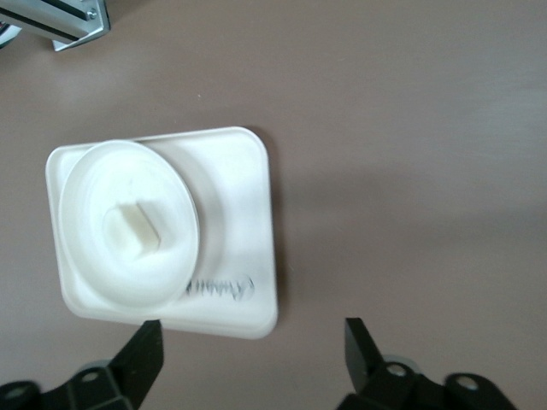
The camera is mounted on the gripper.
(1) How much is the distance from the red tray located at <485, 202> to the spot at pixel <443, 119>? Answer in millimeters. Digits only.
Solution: No red tray in this image.
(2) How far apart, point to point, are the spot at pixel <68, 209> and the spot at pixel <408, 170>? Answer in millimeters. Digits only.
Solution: 410
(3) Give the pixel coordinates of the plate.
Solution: <93, 255>
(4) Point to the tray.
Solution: <243, 197>
